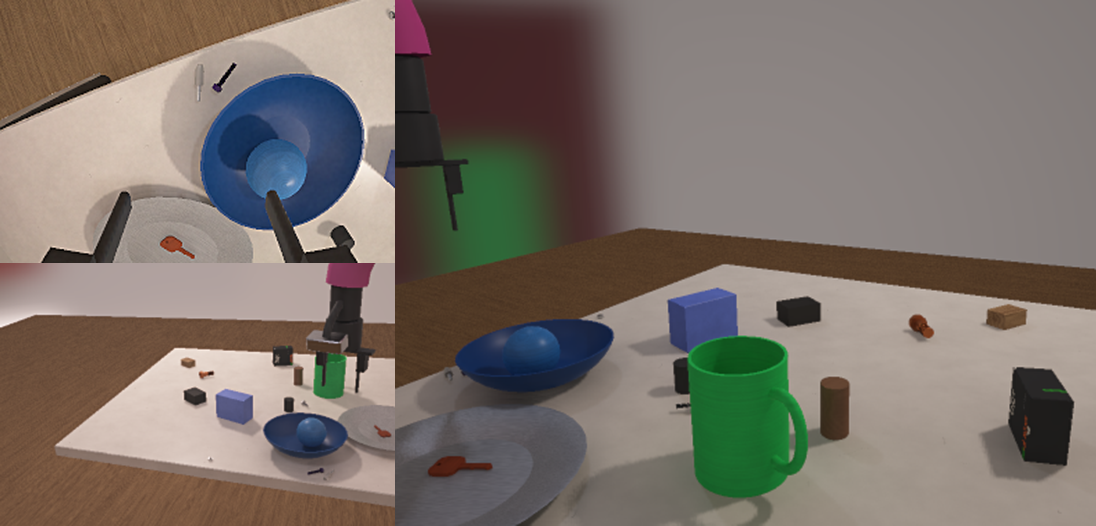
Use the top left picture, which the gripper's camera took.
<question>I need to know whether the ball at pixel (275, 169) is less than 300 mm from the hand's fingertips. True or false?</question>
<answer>true</answer>
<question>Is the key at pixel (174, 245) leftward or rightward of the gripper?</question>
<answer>That's left.</answer>
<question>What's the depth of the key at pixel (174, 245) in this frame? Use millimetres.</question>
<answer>About 343 mm from the camera.</answer>
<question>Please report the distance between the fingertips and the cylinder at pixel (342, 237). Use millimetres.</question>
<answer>I estimate 337 mm.</answer>
